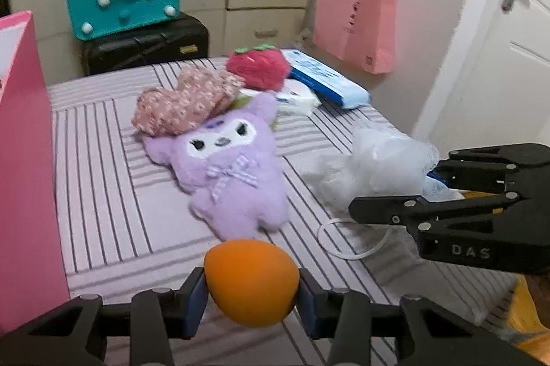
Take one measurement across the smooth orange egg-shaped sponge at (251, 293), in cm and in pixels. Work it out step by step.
Actual size ≈ 3.7 cm
Edge pixels: (251, 240), (251, 327)
Apparent size = 327 - 240 = 87 px
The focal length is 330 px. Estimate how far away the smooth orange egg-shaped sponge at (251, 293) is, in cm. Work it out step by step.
Distance = focal length · actual size / apparent size = 330 · 3.7 / 87 = 14.0 cm
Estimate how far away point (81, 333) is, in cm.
7.0
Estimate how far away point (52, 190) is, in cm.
20.7
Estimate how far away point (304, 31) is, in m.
1.12
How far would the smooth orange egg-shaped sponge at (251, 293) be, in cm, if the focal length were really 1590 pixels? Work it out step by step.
Distance = focal length · actual size / apparent size = 1590 · 3.7 / 87 = 67.6 cm
